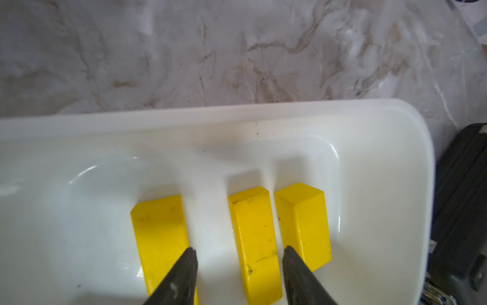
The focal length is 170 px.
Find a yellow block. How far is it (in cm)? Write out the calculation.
Location: (300, 200)
Opposite edges: (281, 231), (327, 223)
Size in pixels = sqrt((327 - 281)^2 + (231 - 223)^2) = 47 px
Physical size ≈ 3.6 cm
Distance from the camera = focal length * physical size / size in pixels = 170 * 3.6 / 47 = 13.0 cm
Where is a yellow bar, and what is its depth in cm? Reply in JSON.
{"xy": [158, 216], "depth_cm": 10.3}
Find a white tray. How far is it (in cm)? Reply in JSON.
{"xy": [78, 173], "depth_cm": 10.0}
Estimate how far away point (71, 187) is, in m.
0.100
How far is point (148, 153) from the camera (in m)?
0.108
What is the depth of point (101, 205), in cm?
10.3
